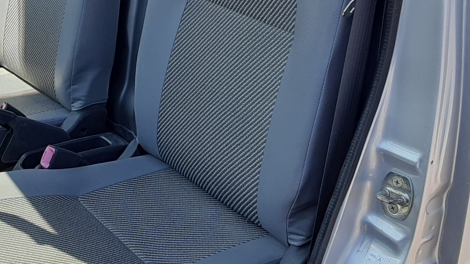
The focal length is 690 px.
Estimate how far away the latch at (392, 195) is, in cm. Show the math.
Opposite edges: (395, 172), (395, 218)
Physical size ≈ 6.4 cm
Size in pixels = 218 - 172 = 46 px
Distance from the camera = focal length · physical size / size in pixels = 690 · 6.4 / 46 = 96.0 cm
